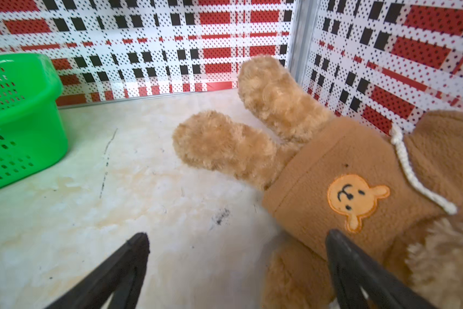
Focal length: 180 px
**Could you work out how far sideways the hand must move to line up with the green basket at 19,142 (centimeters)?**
Probably 26.4 centimeters to the left.

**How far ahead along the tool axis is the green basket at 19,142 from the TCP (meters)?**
Something like 0.136 meters.

